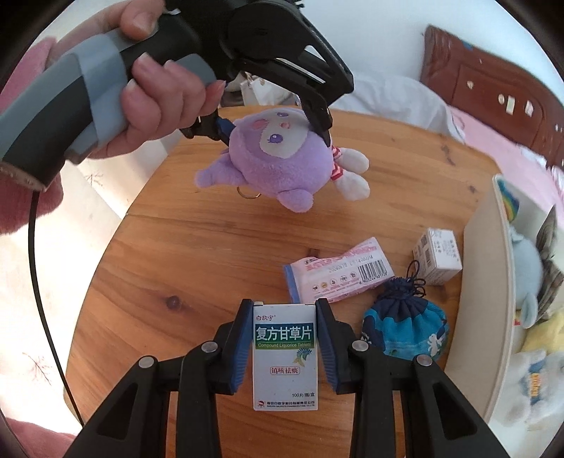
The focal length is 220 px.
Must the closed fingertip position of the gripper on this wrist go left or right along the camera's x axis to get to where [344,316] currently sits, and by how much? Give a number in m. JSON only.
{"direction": "right", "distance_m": 0.049}

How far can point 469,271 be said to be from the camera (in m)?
0.157

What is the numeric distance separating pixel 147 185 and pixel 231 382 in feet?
1.151

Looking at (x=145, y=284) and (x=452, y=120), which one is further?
(x=452, y=120)

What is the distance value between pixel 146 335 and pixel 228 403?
4.30 inches

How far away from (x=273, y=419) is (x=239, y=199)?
0.234 m

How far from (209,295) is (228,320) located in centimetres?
3.2

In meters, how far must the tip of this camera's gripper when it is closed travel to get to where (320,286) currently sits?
0.048

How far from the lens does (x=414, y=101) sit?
17.99 inches

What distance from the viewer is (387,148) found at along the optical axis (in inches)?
11.13

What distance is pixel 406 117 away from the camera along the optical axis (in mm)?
469

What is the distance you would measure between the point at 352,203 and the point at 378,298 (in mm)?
115

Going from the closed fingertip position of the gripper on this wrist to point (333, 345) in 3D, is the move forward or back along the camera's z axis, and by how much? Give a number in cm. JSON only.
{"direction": "back", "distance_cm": 5.2}

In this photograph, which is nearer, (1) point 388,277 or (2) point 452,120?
(1) point 388,277

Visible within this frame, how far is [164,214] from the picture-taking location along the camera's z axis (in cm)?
25.6

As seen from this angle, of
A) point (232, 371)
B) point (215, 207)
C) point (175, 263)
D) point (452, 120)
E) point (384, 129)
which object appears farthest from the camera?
point (452, 120)

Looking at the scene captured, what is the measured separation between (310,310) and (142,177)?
0.373m

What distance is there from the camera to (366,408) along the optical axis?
0.045 metres

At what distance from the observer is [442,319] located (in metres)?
0.137

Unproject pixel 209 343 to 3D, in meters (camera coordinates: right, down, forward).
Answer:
(-0.030, 0.037, 0.076)

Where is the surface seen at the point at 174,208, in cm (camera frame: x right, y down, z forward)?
(-14.7, -5.4, 25.9)

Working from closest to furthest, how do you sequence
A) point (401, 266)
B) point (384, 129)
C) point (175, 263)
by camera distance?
1. point (401, 266)
2. point (175, 263)
3. point (384, 129)

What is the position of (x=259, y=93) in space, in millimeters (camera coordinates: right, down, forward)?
(-75, -452, 513)

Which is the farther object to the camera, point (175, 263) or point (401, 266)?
point (175, 263)

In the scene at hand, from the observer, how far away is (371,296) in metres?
0.178

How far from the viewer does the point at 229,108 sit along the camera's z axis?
1.306ft

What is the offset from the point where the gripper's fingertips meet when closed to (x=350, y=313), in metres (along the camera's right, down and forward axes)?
(0.055, 0.018, 0.045)
